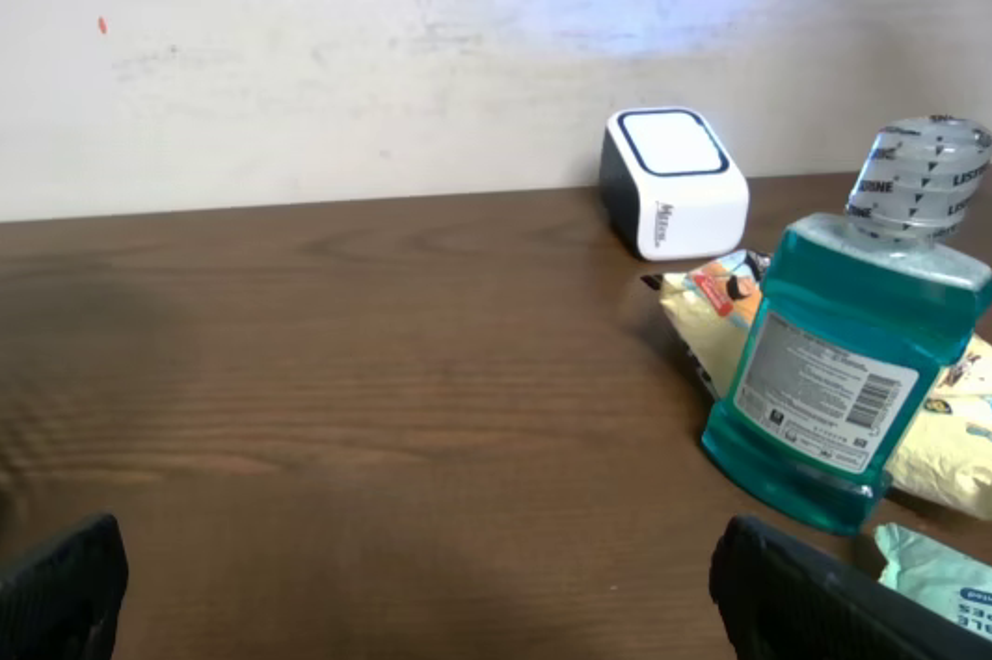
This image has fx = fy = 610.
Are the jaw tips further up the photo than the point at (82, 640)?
Yes.
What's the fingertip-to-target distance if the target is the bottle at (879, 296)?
21.8 centimetres.
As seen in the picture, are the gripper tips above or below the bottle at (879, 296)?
Below.
